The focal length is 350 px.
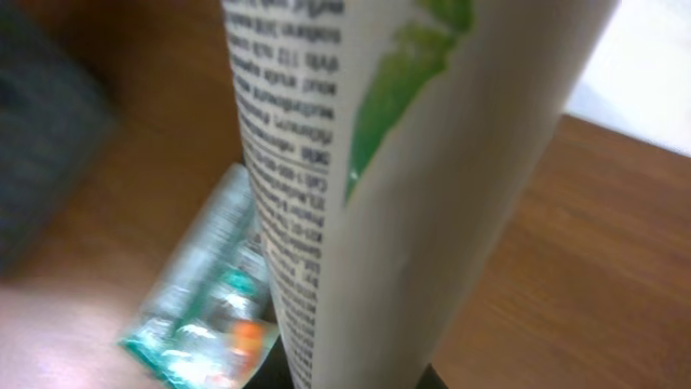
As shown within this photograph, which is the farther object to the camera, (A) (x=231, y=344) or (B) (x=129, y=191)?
(B) (x=129, y=191)

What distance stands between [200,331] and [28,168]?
35.9 cm

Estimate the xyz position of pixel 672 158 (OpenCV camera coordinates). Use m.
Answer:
(0.354, -0.038, 0.373)

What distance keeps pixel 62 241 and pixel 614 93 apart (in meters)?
0.716

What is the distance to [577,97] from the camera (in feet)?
1.265

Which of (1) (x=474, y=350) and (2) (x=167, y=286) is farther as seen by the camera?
(2) (x=167, y=286)

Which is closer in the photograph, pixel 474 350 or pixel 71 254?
pixel 474 350

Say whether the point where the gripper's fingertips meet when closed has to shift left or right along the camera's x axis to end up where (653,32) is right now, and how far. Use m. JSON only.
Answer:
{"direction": "right", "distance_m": 0.256}

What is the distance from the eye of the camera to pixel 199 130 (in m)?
0.519

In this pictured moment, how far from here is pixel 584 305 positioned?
1.125 ft

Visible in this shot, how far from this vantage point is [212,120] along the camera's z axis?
0.520 metres

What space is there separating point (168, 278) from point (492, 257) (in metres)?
0.388

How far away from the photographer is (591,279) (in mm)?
350

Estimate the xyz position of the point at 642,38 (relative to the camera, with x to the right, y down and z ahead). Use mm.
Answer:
(255, -131, 294)

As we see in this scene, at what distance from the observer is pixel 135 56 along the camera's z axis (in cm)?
60.5

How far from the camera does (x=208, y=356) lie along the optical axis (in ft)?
1.241

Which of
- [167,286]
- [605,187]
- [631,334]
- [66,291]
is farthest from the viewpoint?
[66,291]

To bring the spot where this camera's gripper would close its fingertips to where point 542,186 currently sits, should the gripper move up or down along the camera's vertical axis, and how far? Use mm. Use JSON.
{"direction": "up", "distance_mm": 43}

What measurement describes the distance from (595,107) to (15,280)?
2.556 ft

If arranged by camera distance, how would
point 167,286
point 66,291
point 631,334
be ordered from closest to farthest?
point 631,334
point 167,286
point 66,291

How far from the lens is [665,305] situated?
1.083ft

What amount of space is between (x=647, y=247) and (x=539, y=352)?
0.504 feet

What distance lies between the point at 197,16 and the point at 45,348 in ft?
1.798

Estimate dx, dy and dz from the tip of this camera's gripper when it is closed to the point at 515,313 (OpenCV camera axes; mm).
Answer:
(176, 87, 258)

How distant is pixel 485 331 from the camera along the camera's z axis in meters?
0.353

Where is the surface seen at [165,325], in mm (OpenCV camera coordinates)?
(-204, 153, 403)

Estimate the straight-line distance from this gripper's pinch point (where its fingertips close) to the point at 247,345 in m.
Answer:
0.324
